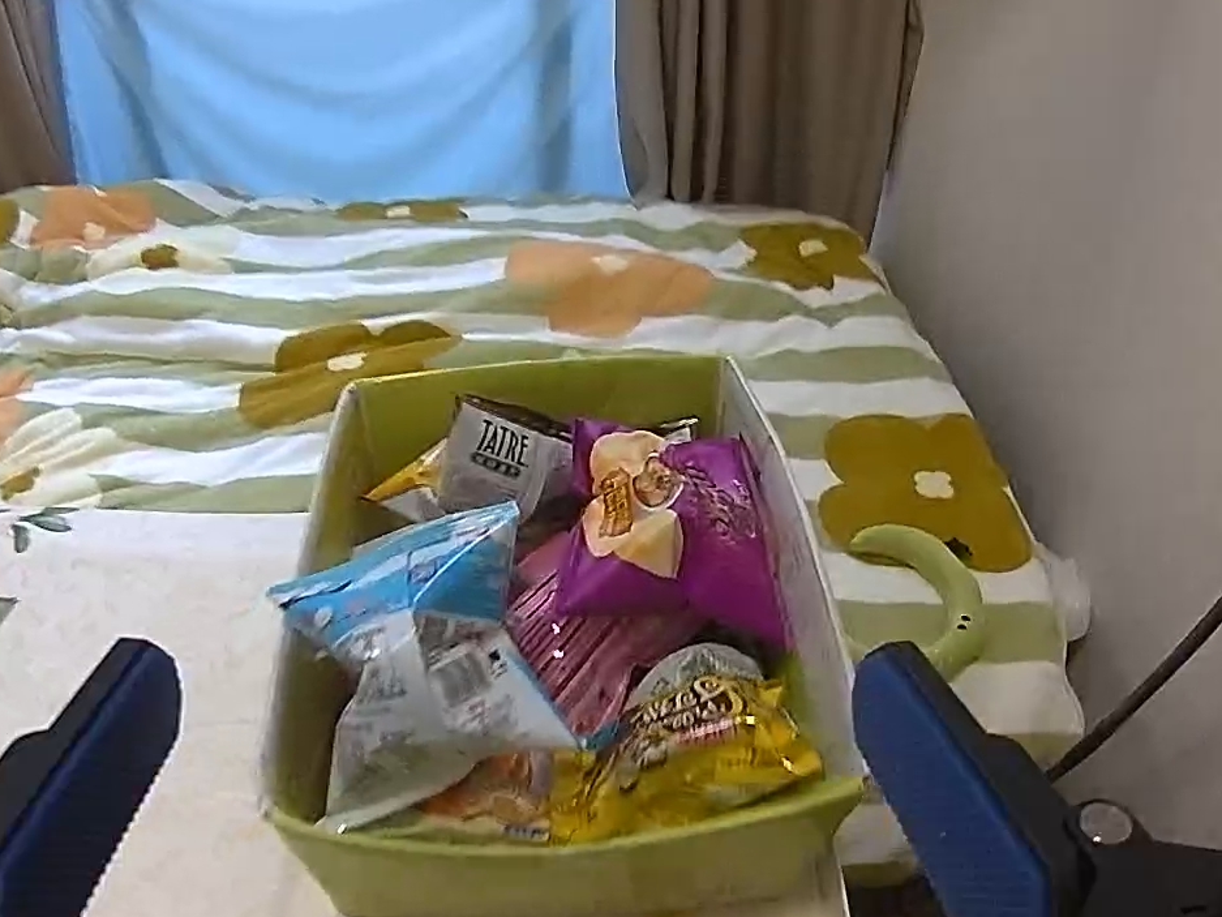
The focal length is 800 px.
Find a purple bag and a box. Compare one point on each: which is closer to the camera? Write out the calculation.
Purple bag: at (670, 531), depth: about 37.7 cm
Box: at (764, 848), depth: about 29.3 cm
Comparison: 29.3 < 37.7
Answer: box
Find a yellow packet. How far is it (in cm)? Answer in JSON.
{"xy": [706, 737], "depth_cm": 29.9}
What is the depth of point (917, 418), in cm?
91.6
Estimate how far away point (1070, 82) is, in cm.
79.6
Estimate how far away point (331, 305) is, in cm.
114.6
